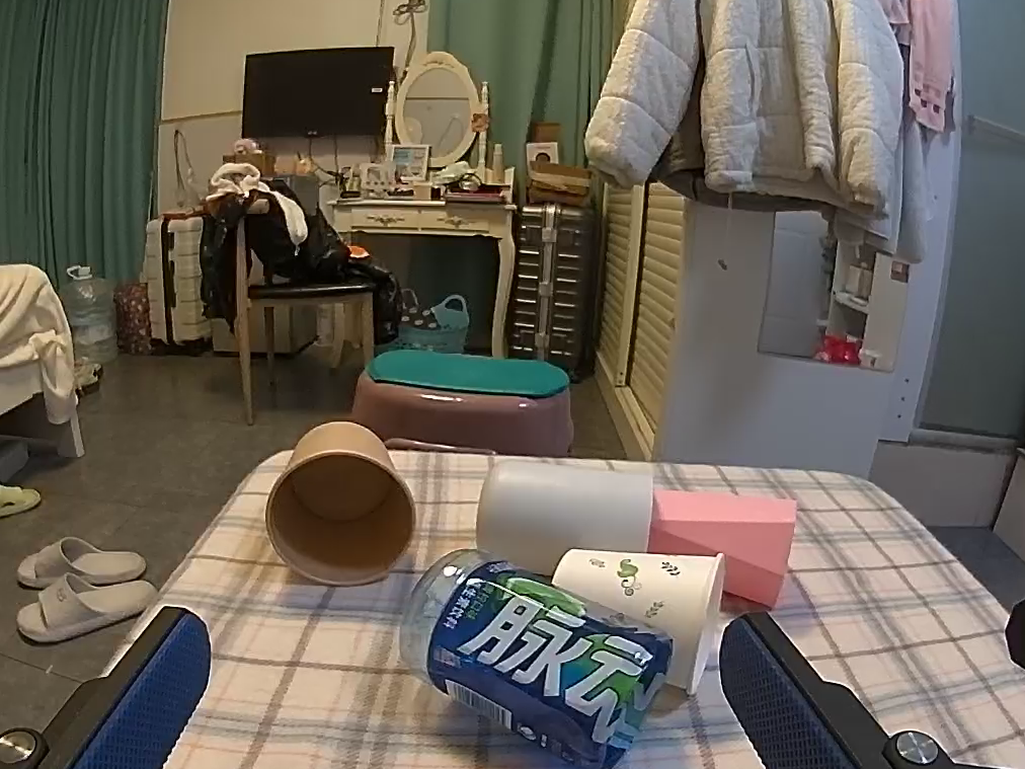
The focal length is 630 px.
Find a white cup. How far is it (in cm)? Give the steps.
Pixel: (539, 510)
Edge pixels: (477, 513), (651, 524)
Span in pixels = sqrt((651 - 477)^2 + (524 - 513)^2) = 174 px
Physical span: about 10.3 cm
Distance from the camera = focal length * physical span / span in pixels = 630 * 10.3 / 174 = 37.3 cm
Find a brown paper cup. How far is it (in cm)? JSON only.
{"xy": [342, 510], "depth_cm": 44.0}
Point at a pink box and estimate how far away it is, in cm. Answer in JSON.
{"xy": [753, 532], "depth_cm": 34.5}
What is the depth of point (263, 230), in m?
1.776
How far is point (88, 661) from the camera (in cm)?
91.6
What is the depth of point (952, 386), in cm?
132.6
